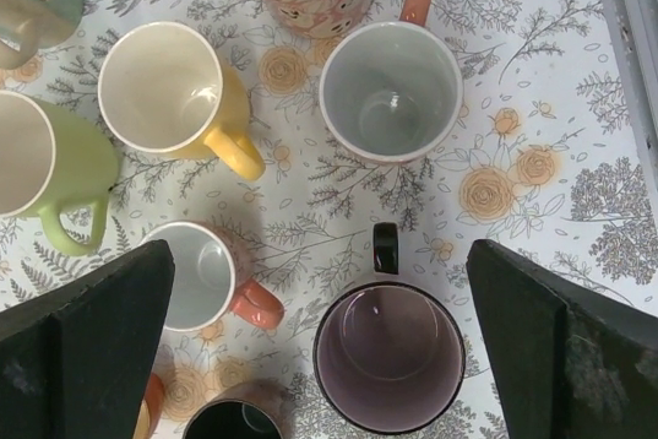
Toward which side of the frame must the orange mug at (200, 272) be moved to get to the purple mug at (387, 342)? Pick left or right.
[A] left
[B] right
[B]
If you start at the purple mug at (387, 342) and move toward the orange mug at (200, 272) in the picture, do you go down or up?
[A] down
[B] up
[B]
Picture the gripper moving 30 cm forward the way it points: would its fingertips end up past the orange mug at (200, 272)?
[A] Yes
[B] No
[A]
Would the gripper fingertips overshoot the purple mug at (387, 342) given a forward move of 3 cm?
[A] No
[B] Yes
[A]
